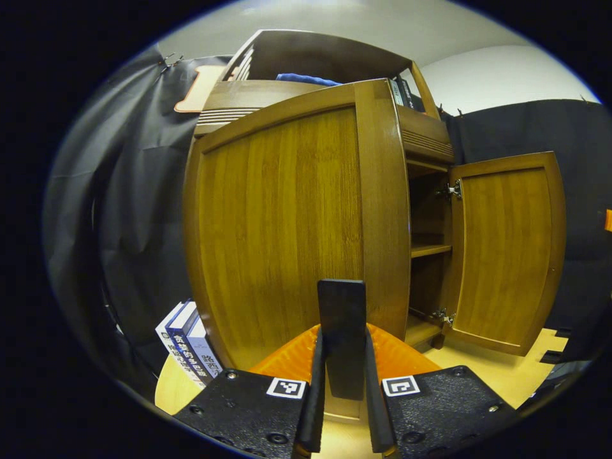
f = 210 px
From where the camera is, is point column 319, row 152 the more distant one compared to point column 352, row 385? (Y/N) Y
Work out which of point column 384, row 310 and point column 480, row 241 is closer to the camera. point column 384, row 310
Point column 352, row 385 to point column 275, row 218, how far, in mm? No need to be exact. 161 millimeters
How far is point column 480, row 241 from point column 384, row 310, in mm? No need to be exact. 342 millimeters
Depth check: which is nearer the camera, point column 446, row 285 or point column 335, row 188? point column 335, row 188
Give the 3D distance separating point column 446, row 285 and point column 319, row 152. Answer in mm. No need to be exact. 454 millimeters
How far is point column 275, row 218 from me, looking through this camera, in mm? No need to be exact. 167 millimeters
